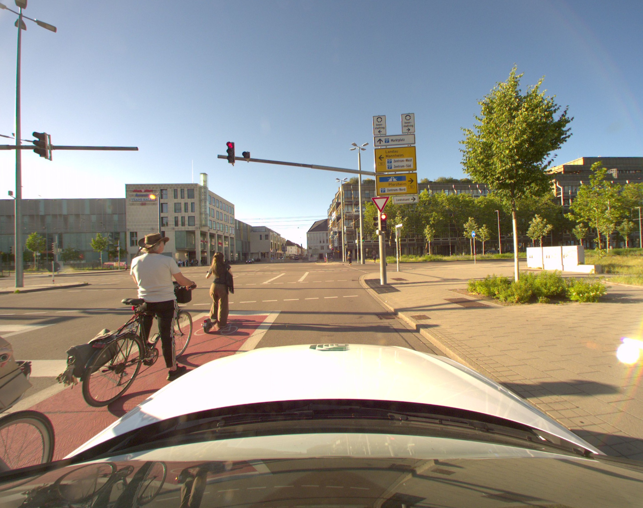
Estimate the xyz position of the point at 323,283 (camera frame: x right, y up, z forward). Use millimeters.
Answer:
(-130, -1556, 12344)

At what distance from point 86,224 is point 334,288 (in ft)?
256

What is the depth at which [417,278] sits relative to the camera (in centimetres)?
1290

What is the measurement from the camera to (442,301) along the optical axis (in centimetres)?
681

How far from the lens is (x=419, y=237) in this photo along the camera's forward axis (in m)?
70.7

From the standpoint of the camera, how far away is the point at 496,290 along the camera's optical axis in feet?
22.0

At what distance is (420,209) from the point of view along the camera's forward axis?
6325 centimetres

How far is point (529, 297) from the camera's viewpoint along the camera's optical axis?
6.32 m

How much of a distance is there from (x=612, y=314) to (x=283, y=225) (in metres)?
31.6

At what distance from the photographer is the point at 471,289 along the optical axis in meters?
8.03

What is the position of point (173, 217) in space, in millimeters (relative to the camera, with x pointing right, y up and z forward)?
(-38738, 8711, 61181)

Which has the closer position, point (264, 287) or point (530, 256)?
point (264, 287)

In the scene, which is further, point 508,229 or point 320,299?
point 508,229

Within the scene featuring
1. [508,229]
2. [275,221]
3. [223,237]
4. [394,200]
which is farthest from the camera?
[223,237]

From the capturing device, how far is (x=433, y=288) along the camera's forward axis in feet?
30.0

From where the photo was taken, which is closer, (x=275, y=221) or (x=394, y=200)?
(x=394, y=200)

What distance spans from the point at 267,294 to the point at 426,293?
225 inches

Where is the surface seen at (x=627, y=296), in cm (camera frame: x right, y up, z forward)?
(758, -108, 605)

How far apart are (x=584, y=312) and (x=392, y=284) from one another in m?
6.42

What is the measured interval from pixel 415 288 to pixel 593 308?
189 inches

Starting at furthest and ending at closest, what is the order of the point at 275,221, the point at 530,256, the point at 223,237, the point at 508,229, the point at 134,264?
1. the point at 223,237
2. the point at 508,229
3. the point at 275,221
4. the point at 530,256
5. the point at 134,264

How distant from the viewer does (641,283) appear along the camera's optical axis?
24.5ft

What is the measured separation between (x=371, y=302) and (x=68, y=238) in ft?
272
